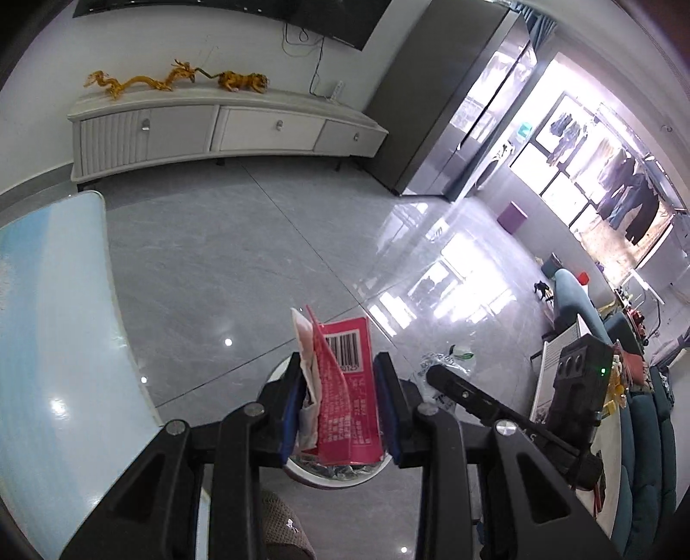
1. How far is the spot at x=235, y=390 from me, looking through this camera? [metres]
0.593
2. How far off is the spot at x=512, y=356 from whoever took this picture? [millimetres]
1234
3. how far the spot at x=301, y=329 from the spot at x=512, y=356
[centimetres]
153.3
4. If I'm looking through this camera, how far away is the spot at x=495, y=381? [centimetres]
103.9
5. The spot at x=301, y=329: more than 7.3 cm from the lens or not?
Yes
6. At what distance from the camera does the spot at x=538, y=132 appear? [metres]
2.440
